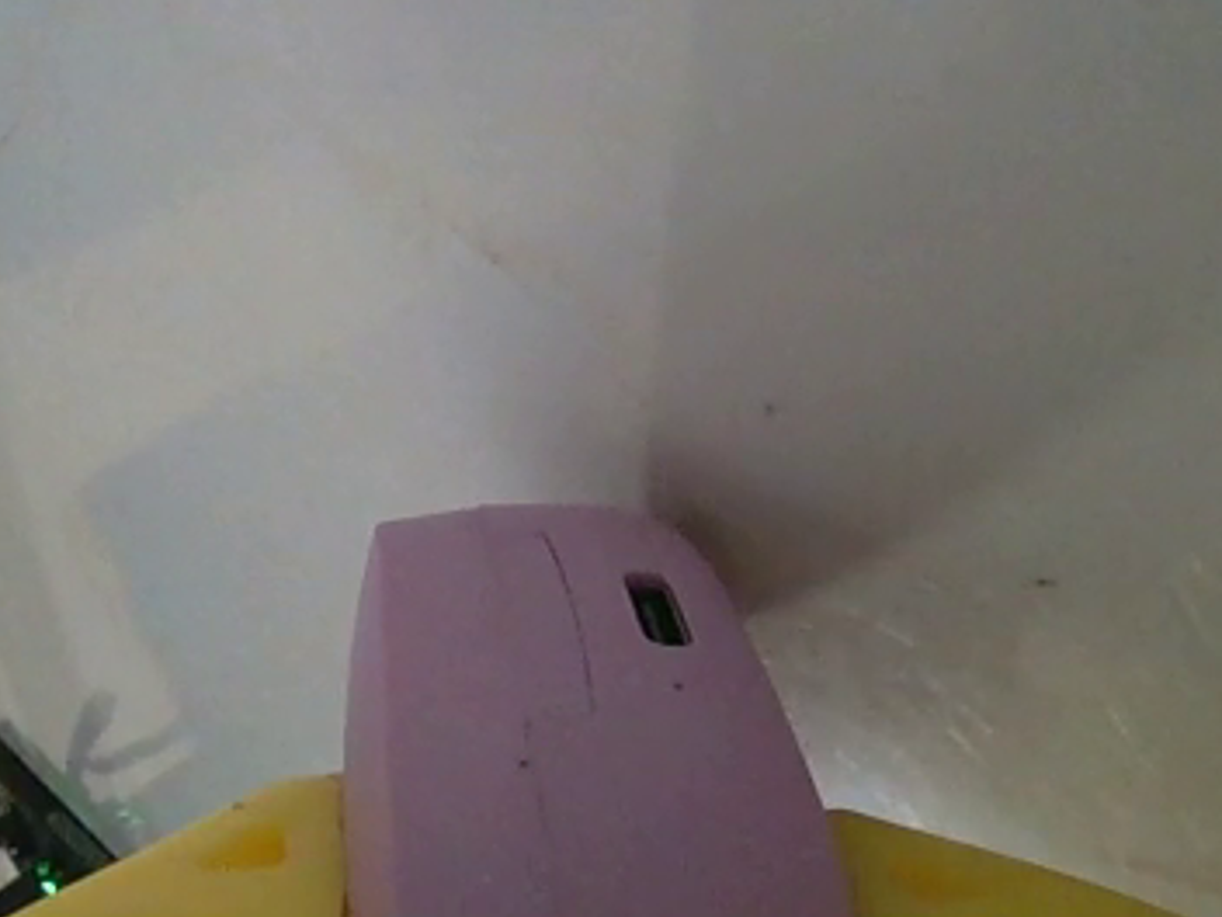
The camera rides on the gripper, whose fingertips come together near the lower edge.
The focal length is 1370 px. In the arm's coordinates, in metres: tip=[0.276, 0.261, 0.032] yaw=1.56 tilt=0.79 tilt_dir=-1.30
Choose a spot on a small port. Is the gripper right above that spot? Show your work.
Small port: pixel (654, 602)
Where the gripper would land: (804, 701)
Error right in the image ≈ -0.003 m
Error up in the image ≈ 0.020 m
Image right, in the arm's axes = (cos(yaw), sin(yaw)) = (cos(1.56), sin(1.56)) = (0.011, 1.000)
Image up, in the arm's axes = (-sin(yaw), cos(yaw)) = (-1.000, 0.011)
Move = error right × image right + error up × image up = -0.003 × (0.011, 1.000) + 0.020 × (-1.000, 0.011) = (-0.020, -0.003) m
Target = tip + move = (0.276, 0.261) + (-0.020, -0.003) = (0.256, 0.258) m
Distance to move = √((-0.020)² + (-0.003)²) = 0.02022 m
Lined up (within 0.02 m)? 0.02022 ≥ 0.02, so no
